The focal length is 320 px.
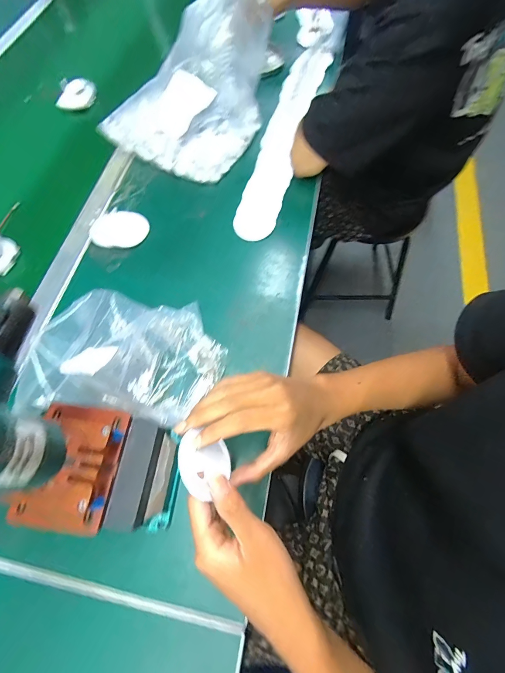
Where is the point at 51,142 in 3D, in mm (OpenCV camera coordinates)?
(-425, -410, 683)

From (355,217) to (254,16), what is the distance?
0.440 meters

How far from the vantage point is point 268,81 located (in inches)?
26.45

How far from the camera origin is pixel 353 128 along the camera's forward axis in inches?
21.08

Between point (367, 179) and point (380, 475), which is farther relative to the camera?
point (367, 179)

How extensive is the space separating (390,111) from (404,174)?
0.188 metres

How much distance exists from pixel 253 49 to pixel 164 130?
230 mm

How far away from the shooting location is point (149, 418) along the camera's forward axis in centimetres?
36.2

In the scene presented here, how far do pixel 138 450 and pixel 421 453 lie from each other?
0.988 feet

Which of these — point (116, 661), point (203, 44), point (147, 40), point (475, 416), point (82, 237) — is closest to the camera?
point (475, 416)

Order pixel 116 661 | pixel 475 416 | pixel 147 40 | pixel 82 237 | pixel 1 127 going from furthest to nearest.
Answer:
pixel 147 40 → pixel 1 127 → pixel 82 237 → pixel 116 661 → pixel 475 416

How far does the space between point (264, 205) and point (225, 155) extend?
0.131 metres

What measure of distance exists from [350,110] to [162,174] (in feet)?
1.078

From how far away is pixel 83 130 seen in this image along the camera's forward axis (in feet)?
2.276

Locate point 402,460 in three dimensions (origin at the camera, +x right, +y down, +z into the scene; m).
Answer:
(0.174, 0.143, 0.374)

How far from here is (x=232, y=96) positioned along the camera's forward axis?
0.584 metres

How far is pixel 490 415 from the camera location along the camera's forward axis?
10.37 inches

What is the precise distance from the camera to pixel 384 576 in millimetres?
320

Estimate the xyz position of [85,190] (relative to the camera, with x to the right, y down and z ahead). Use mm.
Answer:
(-387, -337, 748)

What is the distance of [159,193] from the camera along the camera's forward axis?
1.820ft

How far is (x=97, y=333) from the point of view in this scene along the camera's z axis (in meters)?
0.429

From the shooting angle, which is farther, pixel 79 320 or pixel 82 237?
pixel 82 237

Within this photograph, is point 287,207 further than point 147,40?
No
